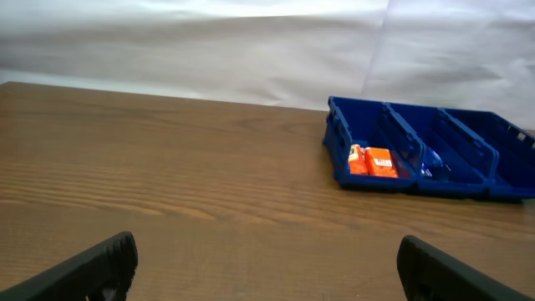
In the photo, the tray seen at (456, 186) is found to the right of the gripper.
The range from the camera to the tray seen at (456, 186) is 365 mm.
